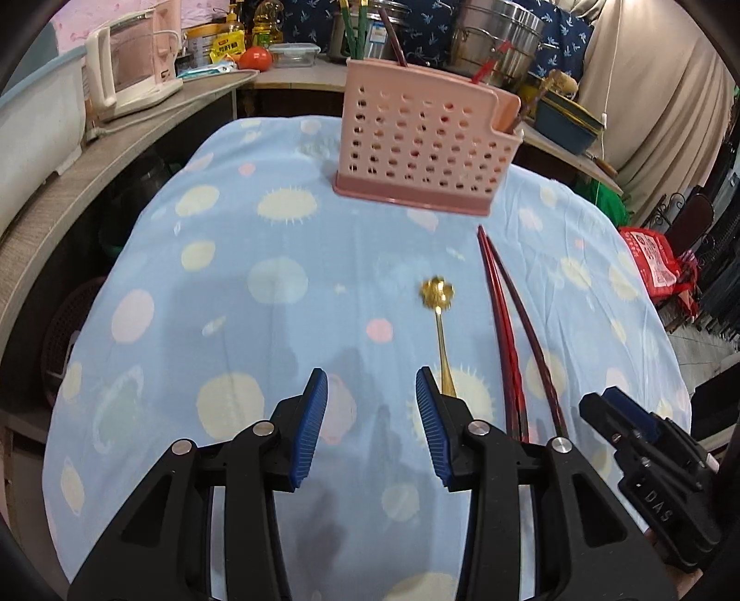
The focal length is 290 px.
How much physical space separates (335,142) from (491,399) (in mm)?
357

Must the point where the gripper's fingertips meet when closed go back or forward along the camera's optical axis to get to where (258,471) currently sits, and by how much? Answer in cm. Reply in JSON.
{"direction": "back", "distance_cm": 7.1}

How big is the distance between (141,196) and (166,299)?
40.1cm

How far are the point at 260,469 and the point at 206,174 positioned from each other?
0.338 metres

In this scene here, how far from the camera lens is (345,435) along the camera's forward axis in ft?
0.514

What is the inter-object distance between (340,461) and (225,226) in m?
0.221

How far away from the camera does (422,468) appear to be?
150 mm

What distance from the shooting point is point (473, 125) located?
0.215 metres

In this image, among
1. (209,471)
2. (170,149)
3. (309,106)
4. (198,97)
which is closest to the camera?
(209,471)

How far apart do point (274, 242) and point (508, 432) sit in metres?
0.240

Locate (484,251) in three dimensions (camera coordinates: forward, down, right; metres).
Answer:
(0.266, -0.049, 0.114)

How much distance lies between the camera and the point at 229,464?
0.060 metres

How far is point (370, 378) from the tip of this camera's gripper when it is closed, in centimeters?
5.2

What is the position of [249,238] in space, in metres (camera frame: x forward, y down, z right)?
(0.233, -0.055, -0.107)

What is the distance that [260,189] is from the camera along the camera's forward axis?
274mm

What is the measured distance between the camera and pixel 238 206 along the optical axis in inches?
10.05

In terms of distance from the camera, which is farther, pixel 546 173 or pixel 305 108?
pixel 546 173

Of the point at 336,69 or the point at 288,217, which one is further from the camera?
the point at 336,69

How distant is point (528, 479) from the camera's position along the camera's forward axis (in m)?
0.063

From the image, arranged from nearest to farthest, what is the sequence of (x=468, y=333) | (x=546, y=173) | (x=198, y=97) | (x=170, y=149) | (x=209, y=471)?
1. (x=209, y=471)
2. (x=468, y=333)
3. (x=198, y=97)
4. (x=170, y=149)
5. (x=546, y=173)

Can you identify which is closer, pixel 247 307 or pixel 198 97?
pixel 247 307

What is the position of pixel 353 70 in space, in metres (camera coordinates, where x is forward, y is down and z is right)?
(0.182, -0.194, -0.015)

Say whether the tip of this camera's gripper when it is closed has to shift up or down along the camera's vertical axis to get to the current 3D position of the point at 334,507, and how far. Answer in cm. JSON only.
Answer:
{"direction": "down", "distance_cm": 8.3}

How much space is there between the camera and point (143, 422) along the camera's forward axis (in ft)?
0.423

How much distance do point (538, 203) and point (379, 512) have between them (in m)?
0.416

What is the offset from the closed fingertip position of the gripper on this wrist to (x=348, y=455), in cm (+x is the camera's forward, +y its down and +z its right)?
(1.9, 5.7, -1.2)

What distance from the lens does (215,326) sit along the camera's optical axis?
0.181 m
